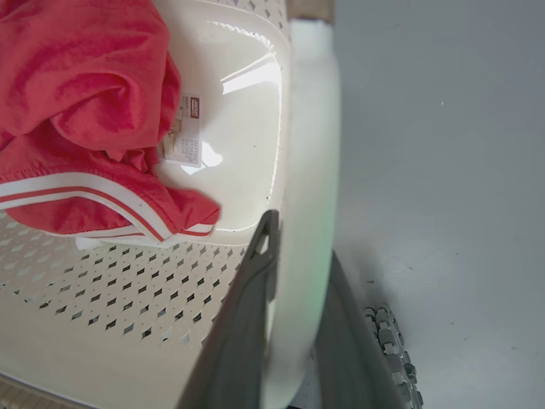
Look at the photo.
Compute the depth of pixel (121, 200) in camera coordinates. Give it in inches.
Depth: 8.2 inches.
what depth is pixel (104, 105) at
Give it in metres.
Estimated at 0.180 metres.
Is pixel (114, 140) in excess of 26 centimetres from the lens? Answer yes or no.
no
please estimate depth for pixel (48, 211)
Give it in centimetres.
Its depth is about 19.3 centimetres.
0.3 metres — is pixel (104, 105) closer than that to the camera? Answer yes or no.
yes
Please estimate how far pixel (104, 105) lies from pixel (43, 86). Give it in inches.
It's about 1.3 inches.
